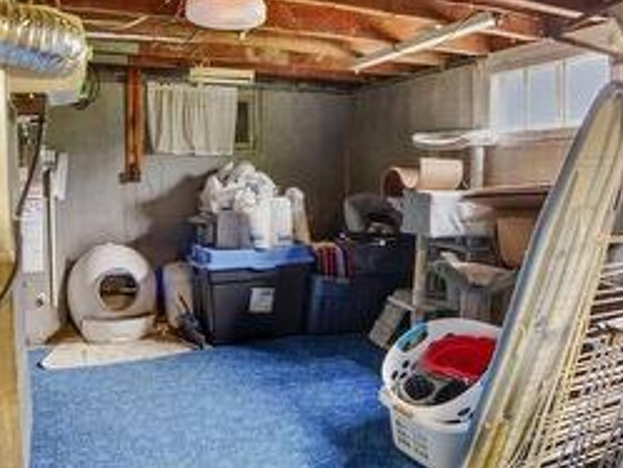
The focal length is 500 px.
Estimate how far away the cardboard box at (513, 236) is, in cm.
299.6
